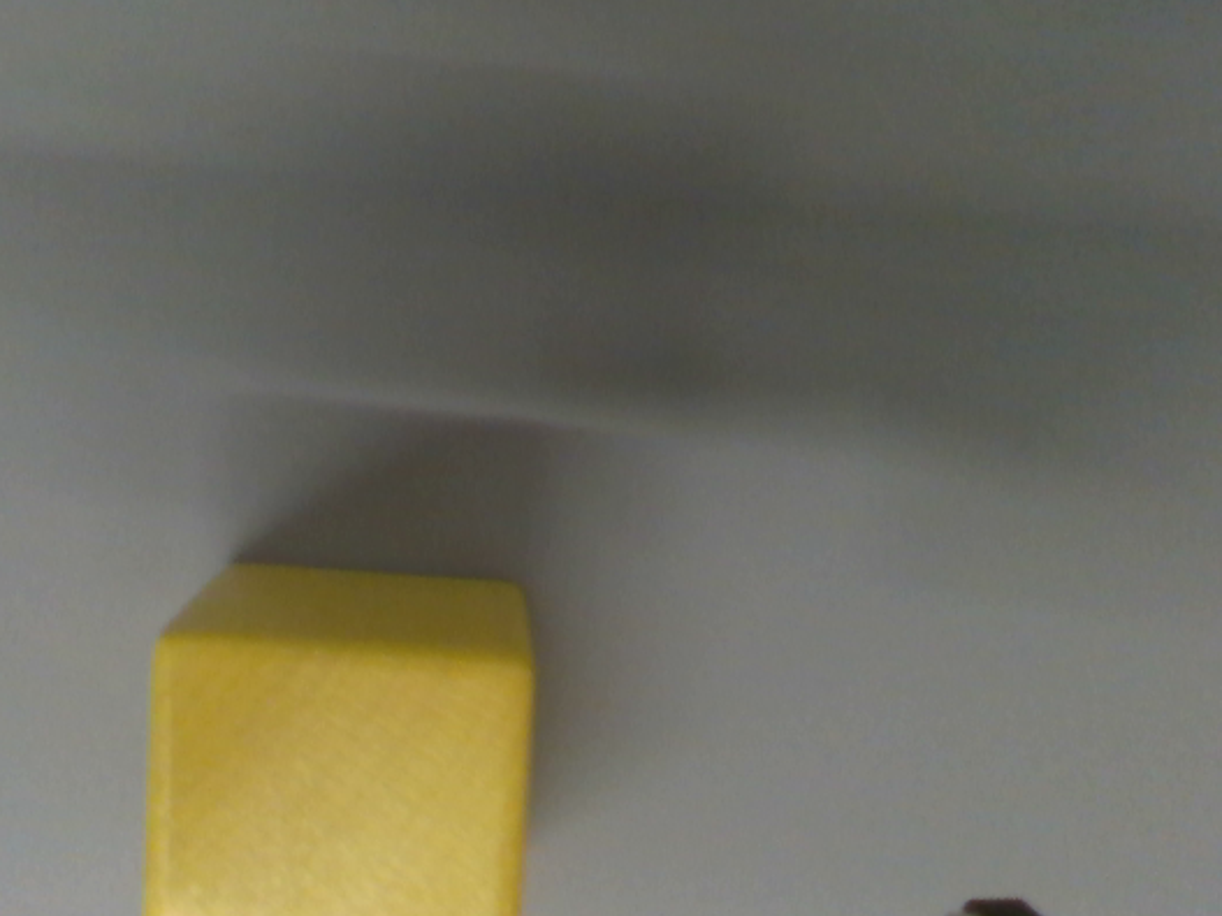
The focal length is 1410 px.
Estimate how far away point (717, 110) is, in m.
0.20
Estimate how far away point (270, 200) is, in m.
0.20
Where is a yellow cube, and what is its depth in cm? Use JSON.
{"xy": [344, 713], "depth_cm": 16.2}
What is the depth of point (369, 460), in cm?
20.4
